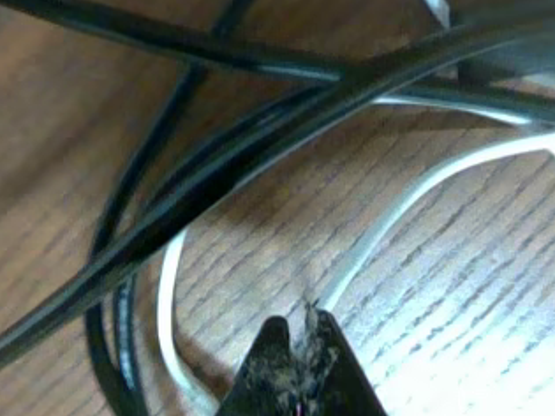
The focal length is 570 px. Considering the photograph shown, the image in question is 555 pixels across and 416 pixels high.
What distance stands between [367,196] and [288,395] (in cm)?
5.7

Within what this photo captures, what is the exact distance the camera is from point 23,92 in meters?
0.120

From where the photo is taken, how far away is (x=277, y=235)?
0.123 meters

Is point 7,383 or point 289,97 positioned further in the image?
point 7,383

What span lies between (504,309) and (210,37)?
84 millimetres

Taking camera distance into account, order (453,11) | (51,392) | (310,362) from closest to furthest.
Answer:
(310,362), (453,11), (51,392)

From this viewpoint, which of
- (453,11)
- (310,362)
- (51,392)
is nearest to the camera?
(310,362)

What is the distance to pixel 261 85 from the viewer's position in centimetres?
11.5

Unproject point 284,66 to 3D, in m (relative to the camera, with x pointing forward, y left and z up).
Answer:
(0.112, -0.001, 0.028)

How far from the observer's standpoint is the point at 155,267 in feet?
0.417

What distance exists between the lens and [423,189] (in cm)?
11.7

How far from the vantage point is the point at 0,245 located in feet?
0.424

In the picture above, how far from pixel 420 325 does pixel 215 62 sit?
70 millimetres

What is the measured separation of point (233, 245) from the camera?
0.124 m

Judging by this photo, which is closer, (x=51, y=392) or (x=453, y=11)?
(x=453, y=11)

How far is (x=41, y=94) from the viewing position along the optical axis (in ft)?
0.392

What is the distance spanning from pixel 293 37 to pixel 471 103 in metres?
0.037

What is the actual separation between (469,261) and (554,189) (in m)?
0.022

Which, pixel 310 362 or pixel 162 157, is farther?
pixel 162 157

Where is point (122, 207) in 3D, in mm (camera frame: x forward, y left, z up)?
(124, 33, 0)

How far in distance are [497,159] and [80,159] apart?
87mm

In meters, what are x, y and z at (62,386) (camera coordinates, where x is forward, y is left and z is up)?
(0.137, 0.050, -0.042)

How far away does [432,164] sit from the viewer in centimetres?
11.6
